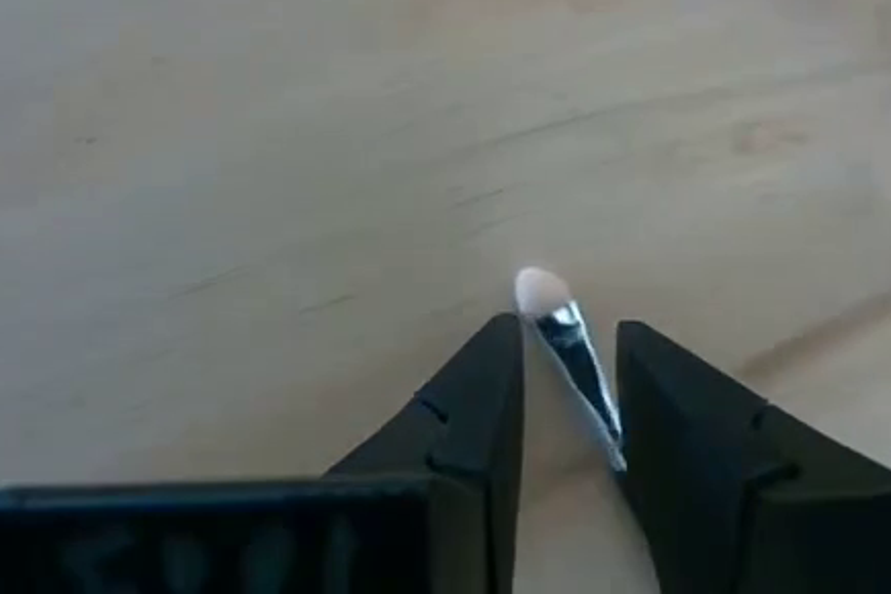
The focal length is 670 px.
<question>How far is the brush beyond where the jaws currently end, along the gripper axis, in centimeters?</question>
<answer>Approximately 1.2cm.</answer>
<question>How far should you strafe to line up with the brush, in centimeters?</question>
<answer>Just about 0.5cm to the left.</answer>
